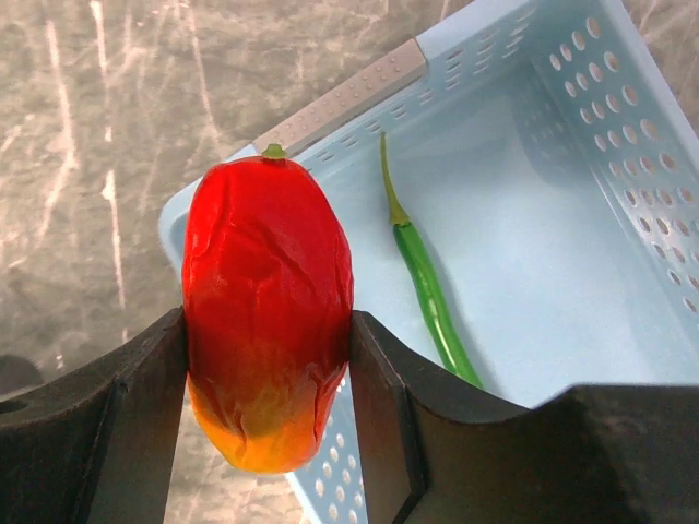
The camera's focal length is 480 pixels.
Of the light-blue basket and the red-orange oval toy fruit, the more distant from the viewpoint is the light-blue basket.
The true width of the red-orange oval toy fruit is 4.7cm.
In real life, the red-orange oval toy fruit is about 9.4cm long.
